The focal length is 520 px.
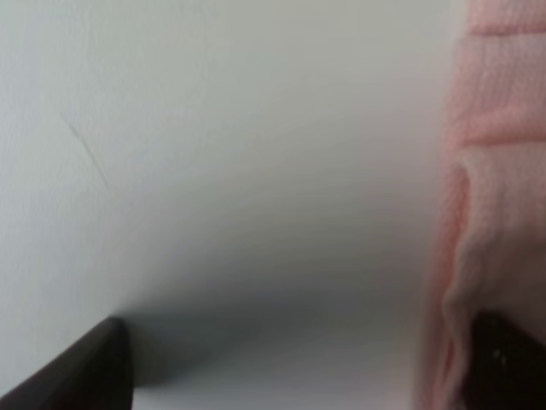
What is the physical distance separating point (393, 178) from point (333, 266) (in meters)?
0.023

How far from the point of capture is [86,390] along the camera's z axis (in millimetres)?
96

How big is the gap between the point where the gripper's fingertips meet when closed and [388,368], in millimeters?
24

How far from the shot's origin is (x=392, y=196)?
110 mm

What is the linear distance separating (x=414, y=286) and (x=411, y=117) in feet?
0.126

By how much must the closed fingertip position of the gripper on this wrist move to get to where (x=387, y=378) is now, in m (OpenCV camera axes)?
(0.023, 0.011, 0.001)

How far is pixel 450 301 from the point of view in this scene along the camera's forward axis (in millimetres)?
113

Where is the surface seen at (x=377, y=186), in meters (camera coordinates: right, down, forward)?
(0.021, -0.005, 0.109)

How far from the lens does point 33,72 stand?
0.102 m

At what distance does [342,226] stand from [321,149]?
0.018 m

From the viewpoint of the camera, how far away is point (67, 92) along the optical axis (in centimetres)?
10.4

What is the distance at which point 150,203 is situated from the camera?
0.357 feet

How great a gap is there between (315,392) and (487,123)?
0.074m

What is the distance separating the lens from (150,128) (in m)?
0.106

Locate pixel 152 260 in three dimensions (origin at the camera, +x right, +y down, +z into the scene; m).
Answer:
(-0.027, 0.011, 0.113)

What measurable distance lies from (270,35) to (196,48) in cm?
1.5

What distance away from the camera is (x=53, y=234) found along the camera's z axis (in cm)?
11.3

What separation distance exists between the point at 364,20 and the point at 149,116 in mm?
46

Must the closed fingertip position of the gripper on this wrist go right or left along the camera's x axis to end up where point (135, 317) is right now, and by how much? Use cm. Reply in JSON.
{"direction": "left", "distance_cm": 3.6}

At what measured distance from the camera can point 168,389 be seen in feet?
0.415

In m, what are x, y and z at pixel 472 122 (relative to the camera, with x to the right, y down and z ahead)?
(0.039, -0.017, 0.104)
